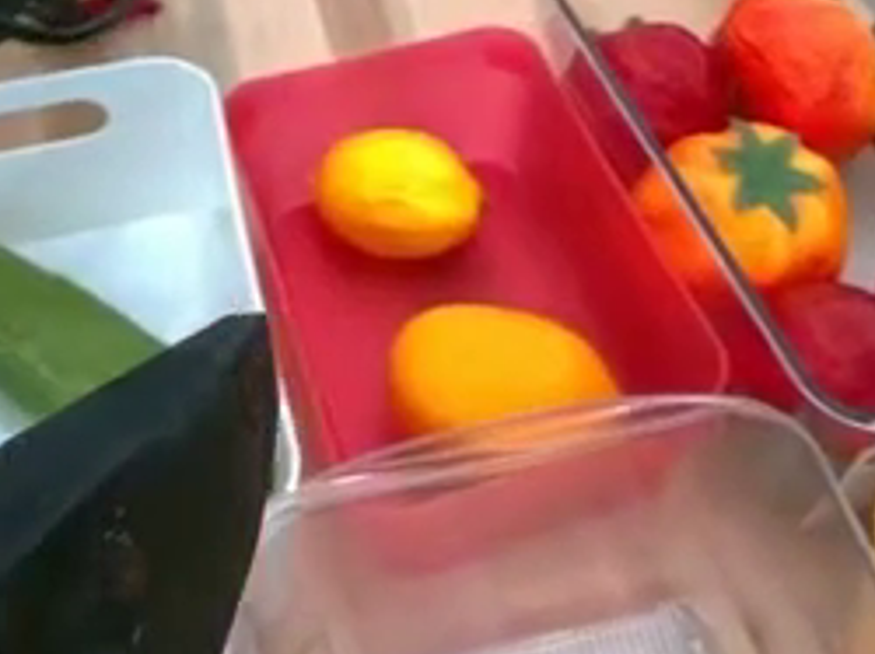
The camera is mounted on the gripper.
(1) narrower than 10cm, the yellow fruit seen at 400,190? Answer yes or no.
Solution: yes
